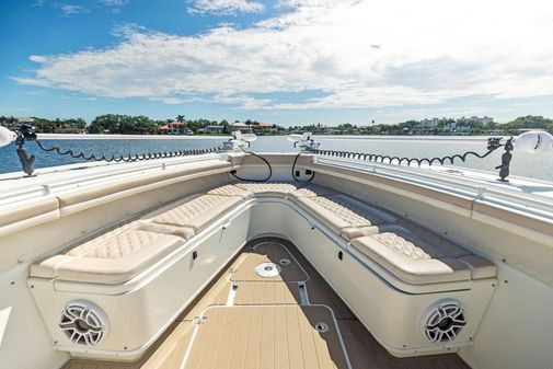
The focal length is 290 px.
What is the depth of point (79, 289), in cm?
103.1
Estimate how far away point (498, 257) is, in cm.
112.2
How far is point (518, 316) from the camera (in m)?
1.031
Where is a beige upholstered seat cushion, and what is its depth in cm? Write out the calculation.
Position in the image: (108, 256)
Edge pixels: (31, 275), (184, 240)
Size in pixels = √((184 - 31)² + (275 - 240)²) = 157 px
Real size ≈ 60.8 cm
Depth = focal length × real size / size in pixels = 290 × 60.8 / 157 = 112.3 cm
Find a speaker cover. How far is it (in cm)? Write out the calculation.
Position in the image: (83, 323)
Edge pixels: (64, 309), (104, 337)
Size in pixels = √((104 - 64)² + (337 - 309)²) = 49 px
Real size ≈ 18.2 cm
Depth = focal length × real size / size in pixels = 290 × 18.2 / 49 = 107.7 cm
